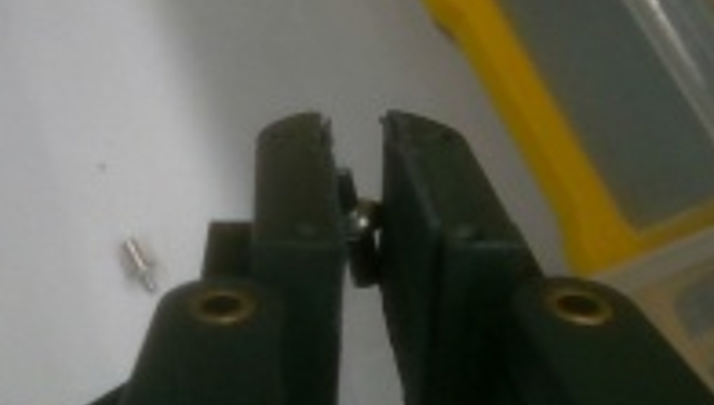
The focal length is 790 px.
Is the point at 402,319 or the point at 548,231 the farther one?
the point at 548,231

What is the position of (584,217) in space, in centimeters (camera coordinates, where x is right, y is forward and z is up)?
(6.9, 25.2, -0.4)

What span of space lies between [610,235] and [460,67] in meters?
0.080

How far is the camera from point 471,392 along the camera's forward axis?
0.265 feet

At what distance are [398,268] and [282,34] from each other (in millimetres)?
201

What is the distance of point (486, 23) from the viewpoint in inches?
10.56

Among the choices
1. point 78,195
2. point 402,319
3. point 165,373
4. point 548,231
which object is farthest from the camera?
point 548,231

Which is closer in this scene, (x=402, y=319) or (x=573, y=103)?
(x=402, y=319)

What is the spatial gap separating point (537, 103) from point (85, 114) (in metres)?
0.147

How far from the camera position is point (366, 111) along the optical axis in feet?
0.899

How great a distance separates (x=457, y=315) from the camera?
7.8cm

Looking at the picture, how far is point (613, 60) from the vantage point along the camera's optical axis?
0.236 m

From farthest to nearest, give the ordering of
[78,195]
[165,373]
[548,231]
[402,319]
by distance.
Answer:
[548,231]
[78,195]
[402,319]
[165,373]

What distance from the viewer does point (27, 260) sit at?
0.232m

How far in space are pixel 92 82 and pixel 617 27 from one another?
16.4 cm

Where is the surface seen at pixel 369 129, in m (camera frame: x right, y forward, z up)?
(0.004, 0.272, 0.025)

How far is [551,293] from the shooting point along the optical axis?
0.074 meters

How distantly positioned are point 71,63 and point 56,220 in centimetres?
5.5

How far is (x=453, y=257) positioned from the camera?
2.99 inches

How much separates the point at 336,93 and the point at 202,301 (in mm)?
209

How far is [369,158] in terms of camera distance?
268 millimetres

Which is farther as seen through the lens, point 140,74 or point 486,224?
point 140,74

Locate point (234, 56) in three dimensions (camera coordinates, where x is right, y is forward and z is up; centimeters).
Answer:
(-4.3, 27.0, 5.1)
